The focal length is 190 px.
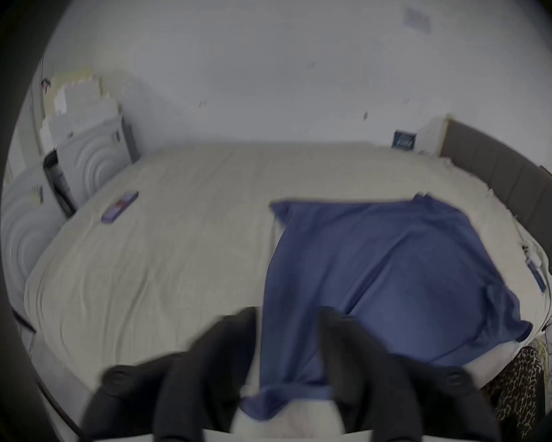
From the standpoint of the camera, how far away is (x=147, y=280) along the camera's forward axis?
1.010ft

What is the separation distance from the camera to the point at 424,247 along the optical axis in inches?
13.75

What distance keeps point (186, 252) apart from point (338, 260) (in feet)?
1.01

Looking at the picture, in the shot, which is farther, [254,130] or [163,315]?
[254,130]

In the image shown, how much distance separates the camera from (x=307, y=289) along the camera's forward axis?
0.971ft

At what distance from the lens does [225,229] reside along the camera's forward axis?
1.362ft

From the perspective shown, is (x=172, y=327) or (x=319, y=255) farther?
(x=319, y=255)

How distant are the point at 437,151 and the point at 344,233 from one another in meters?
1.24

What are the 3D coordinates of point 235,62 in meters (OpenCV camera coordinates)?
(-0.245, -0.888, 0.805)

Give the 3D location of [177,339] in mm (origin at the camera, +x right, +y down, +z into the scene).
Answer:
(-154, 179, 226)

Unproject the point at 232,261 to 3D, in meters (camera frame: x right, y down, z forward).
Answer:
(-0.083, 0.077, 0.346)

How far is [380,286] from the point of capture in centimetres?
28.6

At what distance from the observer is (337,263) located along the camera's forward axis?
33.7cm

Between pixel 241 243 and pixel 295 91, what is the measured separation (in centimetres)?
95.2

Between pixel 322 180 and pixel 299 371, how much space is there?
1.723ft

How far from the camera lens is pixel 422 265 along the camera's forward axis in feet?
1.02

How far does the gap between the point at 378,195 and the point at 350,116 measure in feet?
2.36

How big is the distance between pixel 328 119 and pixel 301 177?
63.8 centimetres

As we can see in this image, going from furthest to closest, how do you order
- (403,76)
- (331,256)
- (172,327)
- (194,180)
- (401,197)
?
(403,76), (194,180), (401,197), (331,256), (172,327)

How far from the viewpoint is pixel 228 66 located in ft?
2.68

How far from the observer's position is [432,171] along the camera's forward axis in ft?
2.19

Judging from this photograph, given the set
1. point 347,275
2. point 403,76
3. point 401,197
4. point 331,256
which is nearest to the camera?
point 347,275

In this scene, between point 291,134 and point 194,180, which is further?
point 291,134
